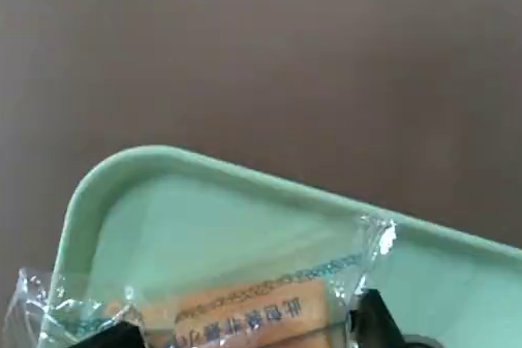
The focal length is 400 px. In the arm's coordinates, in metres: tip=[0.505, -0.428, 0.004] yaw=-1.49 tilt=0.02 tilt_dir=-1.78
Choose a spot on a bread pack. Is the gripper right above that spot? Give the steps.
Bread pack: pixel (249, 326)
Going straight down, the gripper lands at: (250, 296)
Offset right in the image ≈ 0.001 m
Offset up in the image ≈ 0.001 m
Image right, in the arm's axes = (cos(yaw), sin(yaw)) = (cos(-1.49), sin(-1.49)) = (0.081, -0.997)
Image up, in the arm's axes = (-sin(yaw), cos(yaw)) = (0.997, 0.081)
Move = offset right * image right + offset up * image up = 0.001 * (0.081, -0.997) + 0.001 * (0.997, 0.081) = (0.001, -0.001) m
New position = tip + move = (0.505, -0.428) + (0.001, -0.001) = (0.506, -0.429) m
Length of the move = sqrt(0.001^2 + (-0.001)^2) = 0.001 m
Lined up (within 0.02 m)? 0.001 < 0.02, so yes
